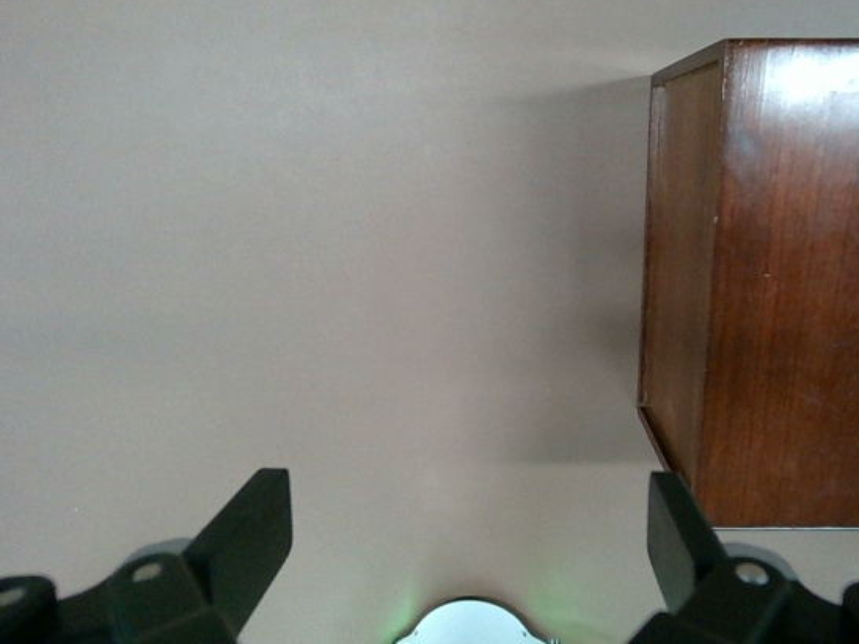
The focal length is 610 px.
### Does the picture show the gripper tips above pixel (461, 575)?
yes

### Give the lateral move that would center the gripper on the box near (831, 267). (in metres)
0.226 right

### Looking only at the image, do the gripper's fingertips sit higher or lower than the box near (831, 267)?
lower

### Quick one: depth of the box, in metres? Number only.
0.404

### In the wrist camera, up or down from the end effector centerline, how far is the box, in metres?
0.045 up

